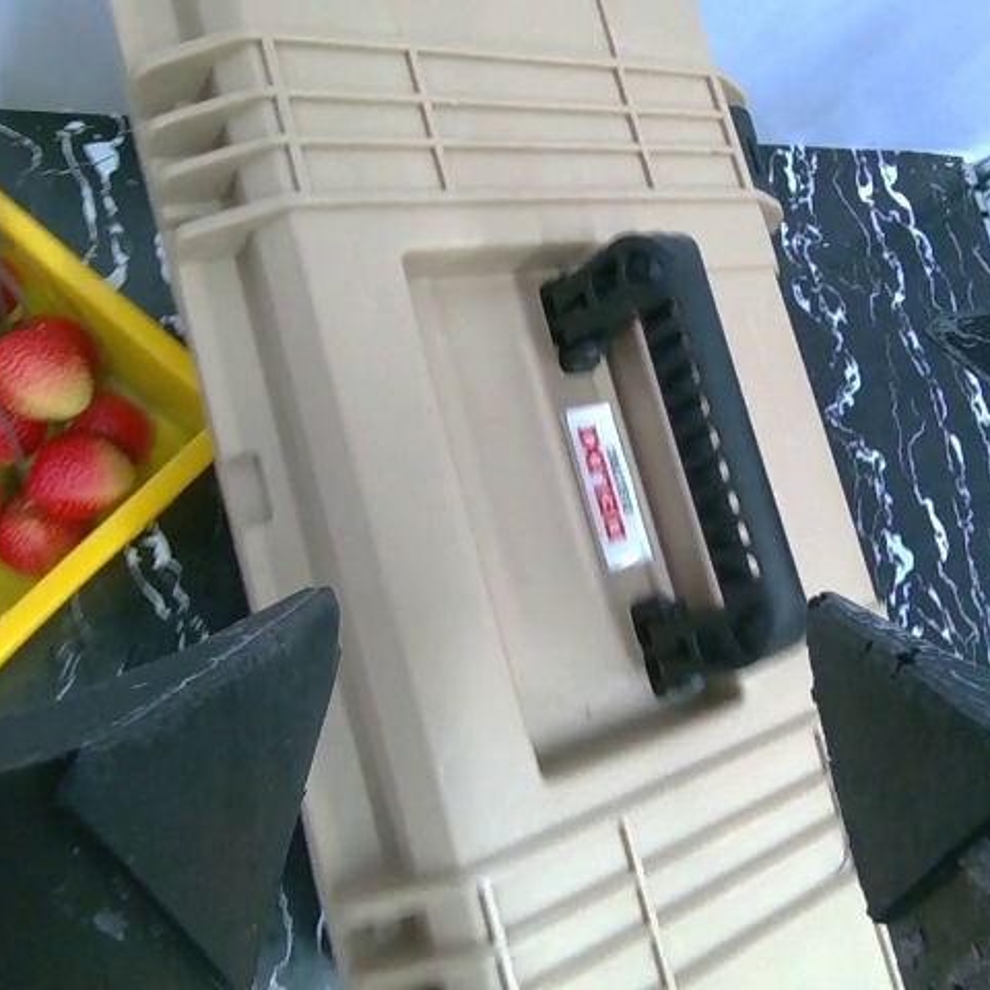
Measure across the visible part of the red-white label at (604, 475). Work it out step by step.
Real size ≈ 5.9 cm
Endpoints: (586, 408), (629, 565)
Size in the image = √((629 - 586)² + (565 - 408)²) = 163 px
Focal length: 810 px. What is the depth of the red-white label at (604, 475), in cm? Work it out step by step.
Depth = focal length × real size / size in the image = 810 × 5.9 / 163 = 29.3 cm
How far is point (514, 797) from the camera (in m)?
0.230
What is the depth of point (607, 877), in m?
0.238
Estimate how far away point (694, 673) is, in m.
0.262
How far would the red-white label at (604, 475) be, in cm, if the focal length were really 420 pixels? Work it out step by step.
Depth = focal length × real size / size in the image = 420 × 5.9 / 163 = 15.2 cm
